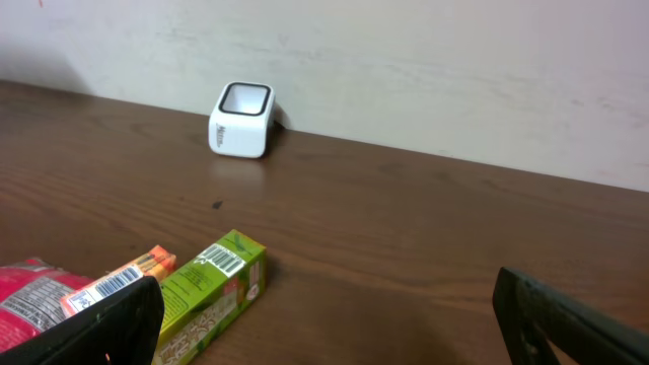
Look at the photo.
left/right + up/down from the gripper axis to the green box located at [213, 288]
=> 7.3 cm to the left; 8.7 cm down
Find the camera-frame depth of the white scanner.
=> 48.7 cm
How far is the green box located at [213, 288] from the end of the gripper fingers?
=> 15.1 cm
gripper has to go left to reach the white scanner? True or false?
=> true
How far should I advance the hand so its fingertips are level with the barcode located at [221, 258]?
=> 12.7 cm
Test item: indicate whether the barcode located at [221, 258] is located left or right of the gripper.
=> left
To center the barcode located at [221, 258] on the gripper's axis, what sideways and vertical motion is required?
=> 7.5 cm to the left; 8.3 cm down
